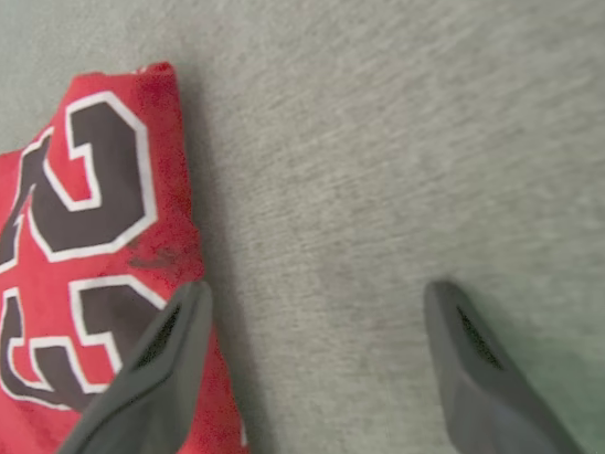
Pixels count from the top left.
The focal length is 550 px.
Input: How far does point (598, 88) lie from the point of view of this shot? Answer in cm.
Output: ~7.7 cm
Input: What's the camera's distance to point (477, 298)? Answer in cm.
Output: ~9.1 cm
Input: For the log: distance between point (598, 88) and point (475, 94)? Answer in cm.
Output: ~1.9 cm
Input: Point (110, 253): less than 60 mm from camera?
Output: No
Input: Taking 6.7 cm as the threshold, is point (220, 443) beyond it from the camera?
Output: Yes
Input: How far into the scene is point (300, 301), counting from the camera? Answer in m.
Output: ~0.123 m
